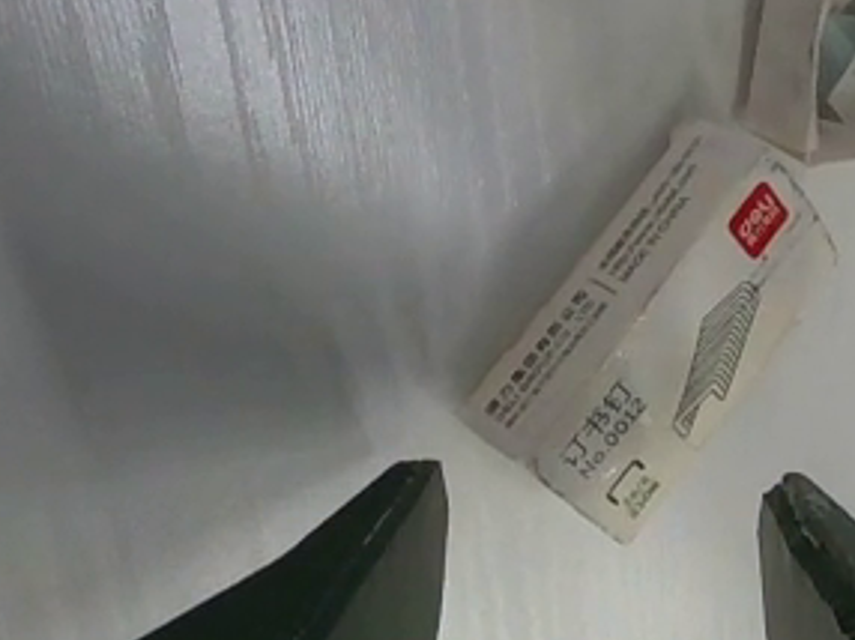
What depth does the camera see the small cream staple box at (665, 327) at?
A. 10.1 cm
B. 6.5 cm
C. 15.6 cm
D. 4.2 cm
C
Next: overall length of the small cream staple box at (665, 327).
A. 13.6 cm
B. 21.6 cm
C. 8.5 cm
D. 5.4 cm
D
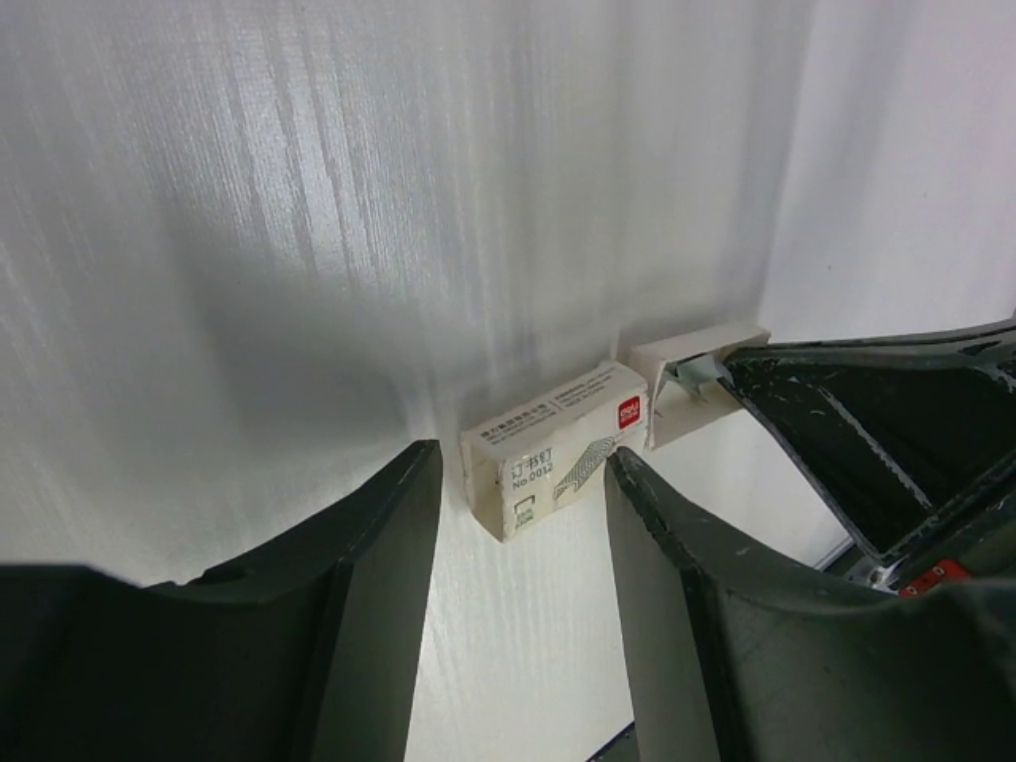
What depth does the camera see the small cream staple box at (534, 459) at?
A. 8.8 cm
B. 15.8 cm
B
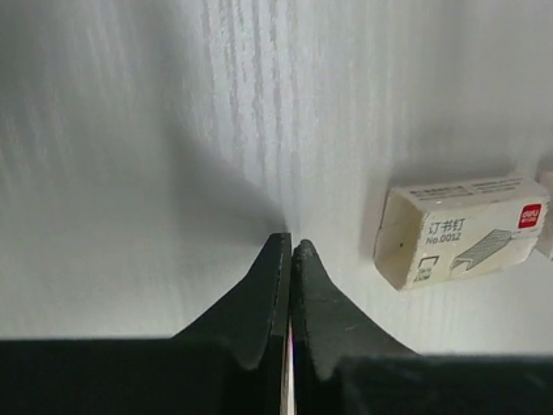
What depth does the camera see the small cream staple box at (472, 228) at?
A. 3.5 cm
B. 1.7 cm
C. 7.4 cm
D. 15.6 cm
D
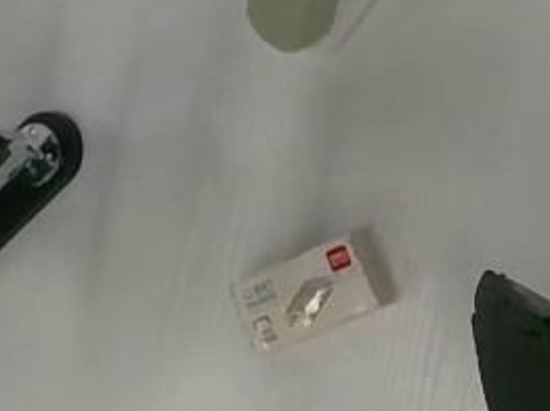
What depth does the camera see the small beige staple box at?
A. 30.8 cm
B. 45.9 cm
A
